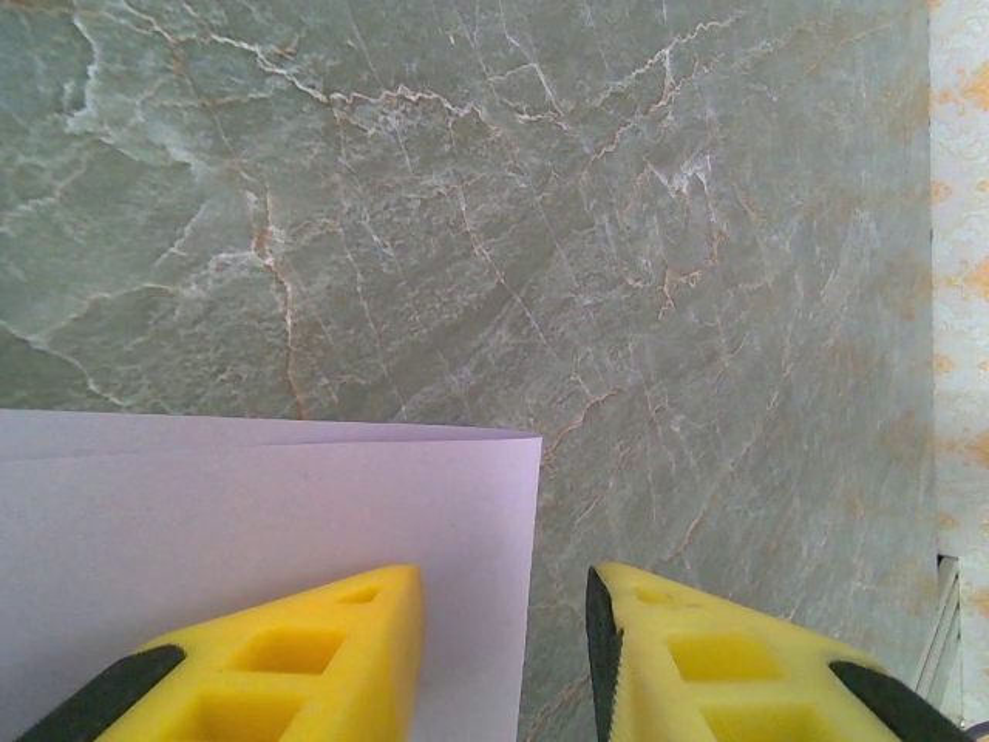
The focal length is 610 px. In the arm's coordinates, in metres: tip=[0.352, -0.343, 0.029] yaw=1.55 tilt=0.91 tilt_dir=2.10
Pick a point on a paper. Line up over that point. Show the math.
Paper: pixel (129, 547)
Where the gripper would land: (440, 578)
Gap right in the image ~ -0.046 m
Gap up in the image ~ 0.015 m
Image right, in the arm's axes = (cos(yaw), sin(yaw)) = (cos(1.55), sin(1.55)) = (0.021, 1.000)
Image up, in the arm's axes = (-sin(yaw), cos(yaw)) = (-1.000, 0.021)
Move = gap right * image right + gap up * image up = -0.046 * (0.021, 1.000) + 0.015 * (-1.000, 0.021) = (-0.016, -0.046) m
Target = tip + move = (0.352, -0.343) + (-0.016, -0.046) = (0.336, -0.389) m
Length of the move = sqrt((-0.016)**2 + (-0.046)**2) = 0.049 m
Lined up to begin with (within 0.02 m)? 0.049 >= 0.02, so no
